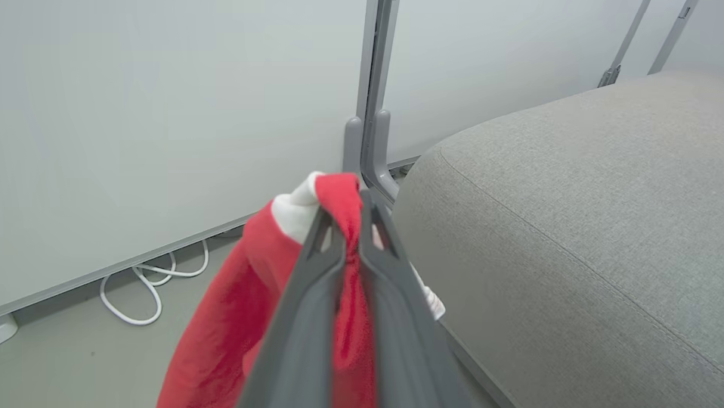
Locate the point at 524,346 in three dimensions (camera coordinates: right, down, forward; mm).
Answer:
(187, 164, 434)

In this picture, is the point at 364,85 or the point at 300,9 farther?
the point at 364,85

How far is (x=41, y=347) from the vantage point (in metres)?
0.596

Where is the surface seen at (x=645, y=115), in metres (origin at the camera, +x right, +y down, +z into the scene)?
(0.471, -0.147, 0.593)

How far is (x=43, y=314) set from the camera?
2.101 feet

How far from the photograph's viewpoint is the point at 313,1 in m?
0.571

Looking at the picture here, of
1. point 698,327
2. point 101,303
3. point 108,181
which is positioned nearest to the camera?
point 698,327

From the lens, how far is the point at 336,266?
7.8cm

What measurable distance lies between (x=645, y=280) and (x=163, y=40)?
24.71 inches

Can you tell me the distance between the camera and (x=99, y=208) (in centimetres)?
56.8

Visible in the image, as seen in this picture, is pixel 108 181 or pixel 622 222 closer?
pixel 622 222

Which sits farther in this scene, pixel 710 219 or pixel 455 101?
pixel 455 101

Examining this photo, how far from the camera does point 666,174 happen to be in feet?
1.494

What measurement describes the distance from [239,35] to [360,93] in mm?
279

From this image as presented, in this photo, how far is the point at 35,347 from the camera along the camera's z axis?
0.596 meters

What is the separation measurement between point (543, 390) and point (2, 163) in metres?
0.720

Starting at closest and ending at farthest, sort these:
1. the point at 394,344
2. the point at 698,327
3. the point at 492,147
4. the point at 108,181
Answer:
the point at 394,344 → the point at 698,327 → the point at 492,147 → the point at 108,181

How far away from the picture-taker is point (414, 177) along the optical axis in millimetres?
554

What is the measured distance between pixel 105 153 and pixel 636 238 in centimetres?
68.1

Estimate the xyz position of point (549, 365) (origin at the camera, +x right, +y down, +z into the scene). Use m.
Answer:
(0.204, 0.175, 0.410)

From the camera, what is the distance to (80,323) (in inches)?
25.05

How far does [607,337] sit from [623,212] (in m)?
0.140

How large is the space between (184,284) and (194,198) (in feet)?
0.581
